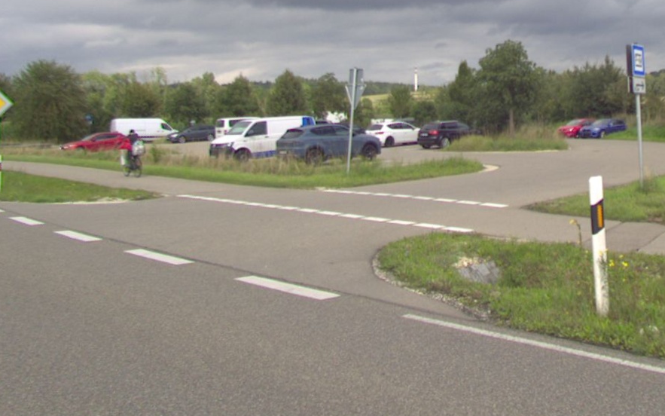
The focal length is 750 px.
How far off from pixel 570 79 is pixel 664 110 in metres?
18.2

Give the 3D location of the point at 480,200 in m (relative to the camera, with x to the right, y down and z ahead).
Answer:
(3.20, -0.14, 16.02)

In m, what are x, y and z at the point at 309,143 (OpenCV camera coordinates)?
(-0.83, -2.42, 29.30)

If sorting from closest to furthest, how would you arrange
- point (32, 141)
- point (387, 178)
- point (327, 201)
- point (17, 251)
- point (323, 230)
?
point (17, 251) → point (323, 230) → point (327, 201) → point (387, 178) → point (32, 141)

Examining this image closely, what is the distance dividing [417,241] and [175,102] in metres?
64.3

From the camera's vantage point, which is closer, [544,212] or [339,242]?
[339,242]

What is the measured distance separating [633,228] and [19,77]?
74.2 meters

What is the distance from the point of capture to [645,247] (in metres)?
9.68

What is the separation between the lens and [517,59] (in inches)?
1444

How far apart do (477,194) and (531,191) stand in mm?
1321

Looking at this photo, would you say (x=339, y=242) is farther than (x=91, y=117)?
No

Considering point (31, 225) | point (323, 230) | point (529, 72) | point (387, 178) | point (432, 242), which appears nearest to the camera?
point (432, 242)

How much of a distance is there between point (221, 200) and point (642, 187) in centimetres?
1014

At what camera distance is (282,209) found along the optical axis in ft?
53.4

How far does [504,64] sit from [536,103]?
8.67ft

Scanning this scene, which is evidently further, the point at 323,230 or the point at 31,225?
the point at 31,225

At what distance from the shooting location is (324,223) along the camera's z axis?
1342cm

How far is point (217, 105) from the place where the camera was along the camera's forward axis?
75089mm

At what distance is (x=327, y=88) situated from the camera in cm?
5597

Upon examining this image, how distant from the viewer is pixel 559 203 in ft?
47.9

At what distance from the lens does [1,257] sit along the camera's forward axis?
35.5 ft

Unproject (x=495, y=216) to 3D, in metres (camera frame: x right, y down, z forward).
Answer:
(2.95, 0.18, 13.36)

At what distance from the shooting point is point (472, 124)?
140 feet
